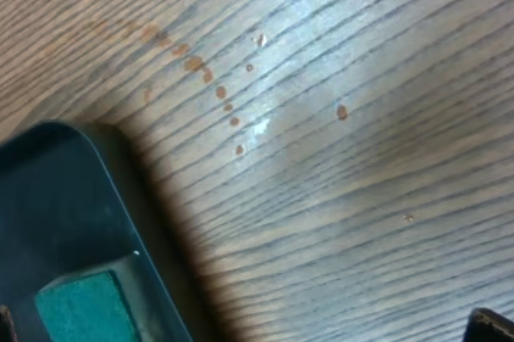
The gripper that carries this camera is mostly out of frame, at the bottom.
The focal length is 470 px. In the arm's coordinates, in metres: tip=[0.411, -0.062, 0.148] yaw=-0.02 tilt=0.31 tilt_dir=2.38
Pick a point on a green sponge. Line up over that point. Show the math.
Green sponge: pixel (82, 308)
Where the gripper would land: (307, 165)
Gap right in the image ≈ -0.118 m
Gap up in the image ≈ -0.082 m
Image right, in the arm's axes = (cos(yaw), sin(yaw)) = (cos(-0.02), sin(-0.02)) = (1.000, -0.020)
Image up, in the arm's axes = (-sin(yaw), cos(yaw)) = (0.020, 1.000)
Move = gap right * image right + gap up * image up = -0.118 * (1.000, -0.020) + (-0.082) * (0.020, 1.000) = (-0.120, -0.080) m
Goal = tip + move = (0.411, -0.062) + (-0.120, -0.080) = (0.291, -0.142) m
Length of the move = sqrt((-0.120)^2 + (-0.080)^2) = 0.144 m
Lined up already (within 0.02 m)? 0.144 >= 0.02, so no
